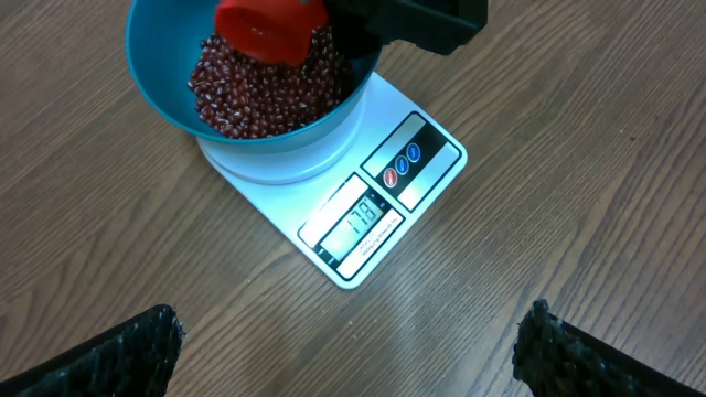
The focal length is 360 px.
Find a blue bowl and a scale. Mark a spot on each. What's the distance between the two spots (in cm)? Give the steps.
Blue bowl: pixel (170, 23), depth ≈ 26.1 cm
Scale: pixel (344, 191), depth ≈ 28.2 cm
Gap across the image ≈ 17.7 cm
Depth gap = 28.2 − 26.1 = 2.1 cm
Straight-line distance = √(gap across the image² + depth gap²) = √(17.7² + 2.1²) = 17.8 cm
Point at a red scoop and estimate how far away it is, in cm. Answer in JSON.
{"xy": [278, 32], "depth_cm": 23.0}
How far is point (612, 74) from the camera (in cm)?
32.5
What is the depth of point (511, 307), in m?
0.28
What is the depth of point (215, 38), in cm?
28.2
